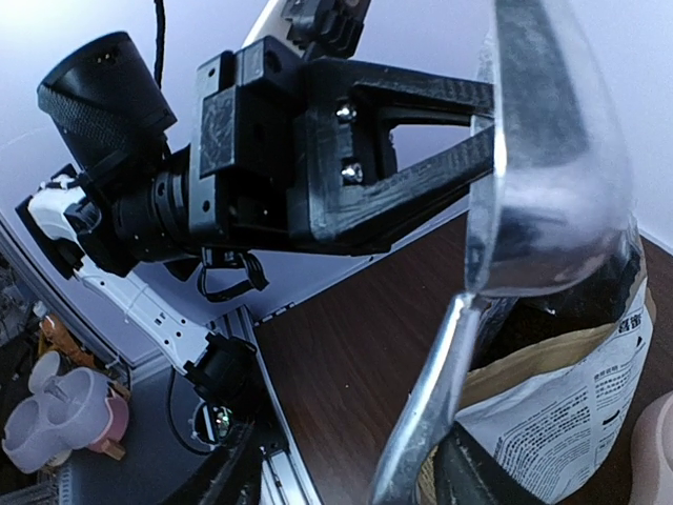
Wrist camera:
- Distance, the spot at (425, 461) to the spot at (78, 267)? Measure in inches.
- 17.0 in.
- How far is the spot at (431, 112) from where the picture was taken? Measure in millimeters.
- 113 mm.
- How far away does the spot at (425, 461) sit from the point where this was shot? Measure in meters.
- 0.076 m.
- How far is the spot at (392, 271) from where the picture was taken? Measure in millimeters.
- 643 mm.
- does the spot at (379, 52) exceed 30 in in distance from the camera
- No.
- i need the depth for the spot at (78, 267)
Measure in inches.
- 13.6 in.
